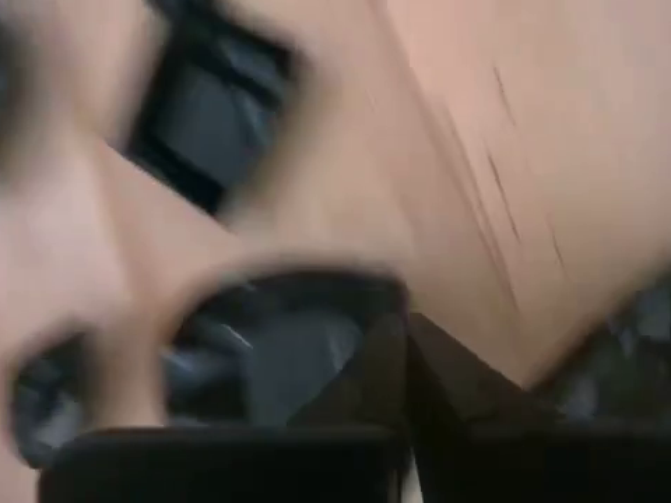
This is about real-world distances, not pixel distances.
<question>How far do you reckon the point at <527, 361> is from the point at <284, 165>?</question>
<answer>101 millimetres</answer>
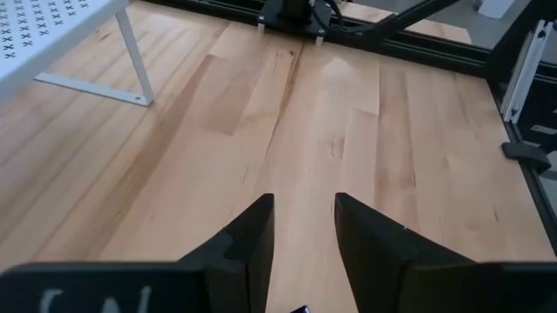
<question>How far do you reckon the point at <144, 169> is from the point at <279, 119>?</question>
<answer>181 millimetres</answer>
